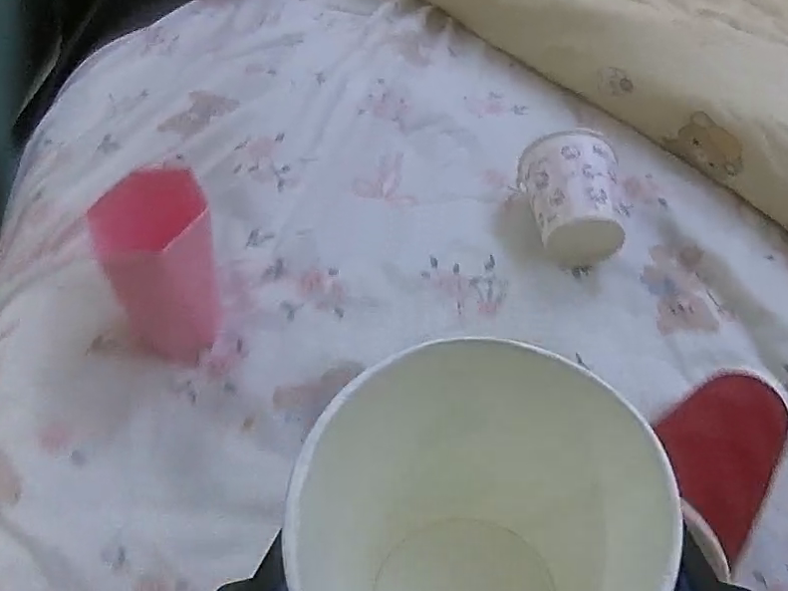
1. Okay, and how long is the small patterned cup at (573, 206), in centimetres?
My estimate is 9.1 cm.
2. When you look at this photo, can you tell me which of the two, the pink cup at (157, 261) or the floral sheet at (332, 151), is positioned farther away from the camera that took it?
The floral sheet, I'd say.
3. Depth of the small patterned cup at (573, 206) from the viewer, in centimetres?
Roughly 36.4 cm from the viewpoint.
